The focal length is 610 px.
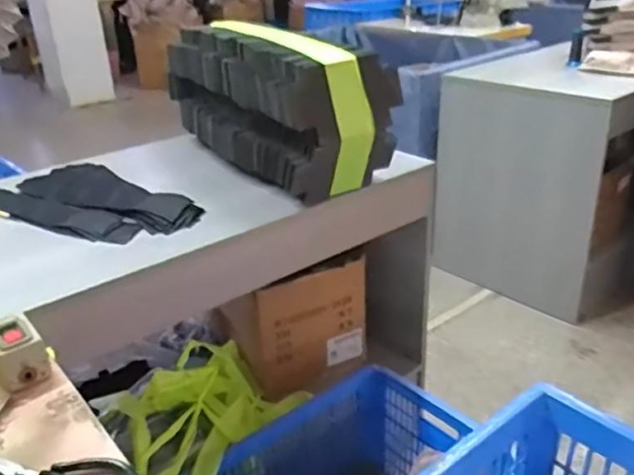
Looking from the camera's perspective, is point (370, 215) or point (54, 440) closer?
point (54, 440)

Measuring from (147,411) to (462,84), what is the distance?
145.8cm

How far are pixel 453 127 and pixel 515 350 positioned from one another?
764 millimetres

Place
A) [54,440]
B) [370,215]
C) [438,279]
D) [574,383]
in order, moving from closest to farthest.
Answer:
[54,440] → [370,215] → [574,383] → [438,279]

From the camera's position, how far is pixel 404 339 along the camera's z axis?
1469 mm

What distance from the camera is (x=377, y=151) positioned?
1.128 m

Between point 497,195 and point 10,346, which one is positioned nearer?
point 10,346

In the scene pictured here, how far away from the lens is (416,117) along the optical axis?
2.173 metres

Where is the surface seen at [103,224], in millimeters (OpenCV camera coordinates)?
(-370, -22, 1061)

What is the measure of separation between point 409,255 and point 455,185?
798 mm

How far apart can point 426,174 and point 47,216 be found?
0.756 metres

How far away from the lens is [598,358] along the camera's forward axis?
178.0 centimetres

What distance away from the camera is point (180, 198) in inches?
42.81

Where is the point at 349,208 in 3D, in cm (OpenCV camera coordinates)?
(6.3, -5.7, 118.8)

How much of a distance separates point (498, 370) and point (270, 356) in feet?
2.657

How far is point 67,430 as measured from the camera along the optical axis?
611mm

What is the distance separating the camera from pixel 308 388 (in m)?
1.419

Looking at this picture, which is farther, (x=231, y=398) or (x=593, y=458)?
(x=231, y=398)

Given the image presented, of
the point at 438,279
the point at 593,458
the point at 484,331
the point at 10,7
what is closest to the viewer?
the point at 10,7

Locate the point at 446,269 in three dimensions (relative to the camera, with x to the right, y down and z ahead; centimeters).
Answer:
(46.4, 11.4, 219.4)

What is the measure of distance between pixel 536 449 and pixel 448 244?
1.171 m

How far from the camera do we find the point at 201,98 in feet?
4.384

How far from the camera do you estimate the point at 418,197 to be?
132.5 centimetres
